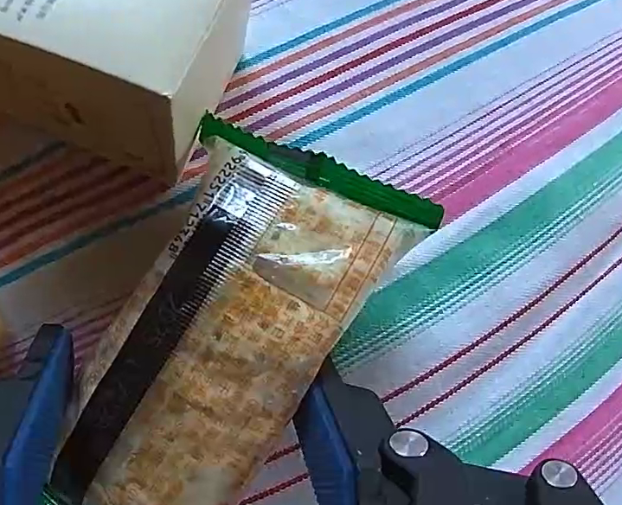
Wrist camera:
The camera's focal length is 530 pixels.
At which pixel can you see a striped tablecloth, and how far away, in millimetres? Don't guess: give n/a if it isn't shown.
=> (x=524, y=27), 166 mm
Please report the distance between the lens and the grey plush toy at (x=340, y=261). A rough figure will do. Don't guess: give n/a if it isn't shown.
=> n/a
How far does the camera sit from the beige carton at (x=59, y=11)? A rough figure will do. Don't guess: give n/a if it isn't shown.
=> 89 mm
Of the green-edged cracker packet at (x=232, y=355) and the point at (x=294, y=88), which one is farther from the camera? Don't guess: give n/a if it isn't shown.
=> the point at (x=294, y=88)
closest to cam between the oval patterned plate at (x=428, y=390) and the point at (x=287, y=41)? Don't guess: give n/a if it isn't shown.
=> n/a
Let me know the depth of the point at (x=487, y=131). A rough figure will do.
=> 153 mm
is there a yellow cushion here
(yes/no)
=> no
